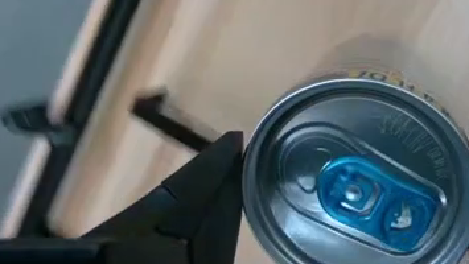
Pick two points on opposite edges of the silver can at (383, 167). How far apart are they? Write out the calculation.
Real size ≈ 4.4 cm
Opposite edges: (265, 248), (452, 122)
Size in the image = √((452 - 265)² + (248 - 122)²) = 225 px
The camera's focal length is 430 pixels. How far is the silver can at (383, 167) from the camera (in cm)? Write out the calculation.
Depth = focal length × real size / size in the image = 430 × 4.4 / 225 = 8.4 cm
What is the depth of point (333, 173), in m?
0.082
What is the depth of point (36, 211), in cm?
41.9
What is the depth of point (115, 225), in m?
0.060
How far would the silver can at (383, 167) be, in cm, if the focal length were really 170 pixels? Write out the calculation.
Depth = focal length × real size / size in the image = 170 × 4.4 / 225 = 3.3 cm
